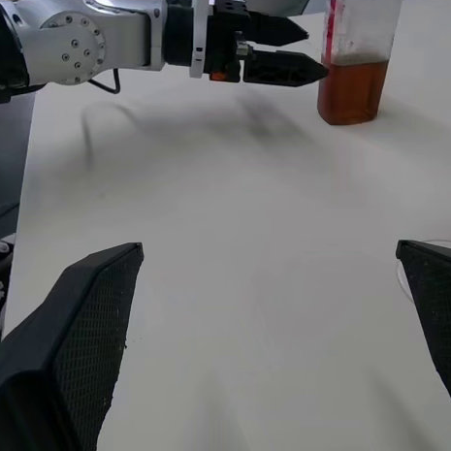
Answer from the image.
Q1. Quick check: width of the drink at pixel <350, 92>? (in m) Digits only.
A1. 0.06

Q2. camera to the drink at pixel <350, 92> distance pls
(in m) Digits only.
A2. 0.34

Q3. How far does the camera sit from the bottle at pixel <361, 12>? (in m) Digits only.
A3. 0.30

